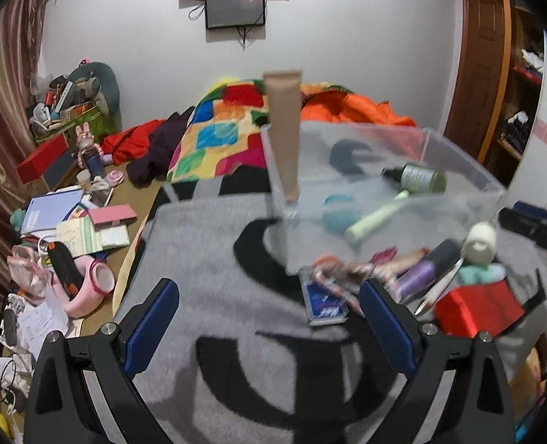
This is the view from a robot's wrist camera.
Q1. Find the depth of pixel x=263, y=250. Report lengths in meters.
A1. approx. 0.205 m

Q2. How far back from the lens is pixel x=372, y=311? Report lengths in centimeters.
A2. approx. 9.2 cm

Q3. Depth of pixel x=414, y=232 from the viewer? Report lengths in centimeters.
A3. approx. 17.1 cm

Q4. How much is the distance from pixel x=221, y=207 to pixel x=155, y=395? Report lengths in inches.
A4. approx. 7.7 in

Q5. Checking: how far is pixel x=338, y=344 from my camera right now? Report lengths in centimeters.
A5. approx. 13.7 cm

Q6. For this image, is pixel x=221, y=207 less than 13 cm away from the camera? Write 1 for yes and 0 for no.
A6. 0

